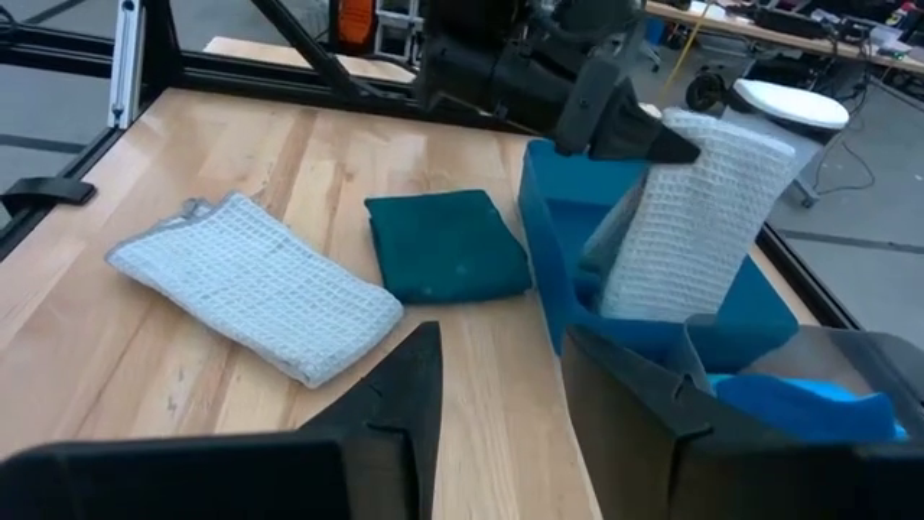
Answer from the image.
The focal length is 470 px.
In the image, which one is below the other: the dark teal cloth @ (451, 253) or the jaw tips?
the jaw tips

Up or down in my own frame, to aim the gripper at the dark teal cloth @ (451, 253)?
down

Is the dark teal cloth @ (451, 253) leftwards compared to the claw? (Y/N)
Y

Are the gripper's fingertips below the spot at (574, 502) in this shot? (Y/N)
N

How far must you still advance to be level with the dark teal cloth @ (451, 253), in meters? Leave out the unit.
0.292

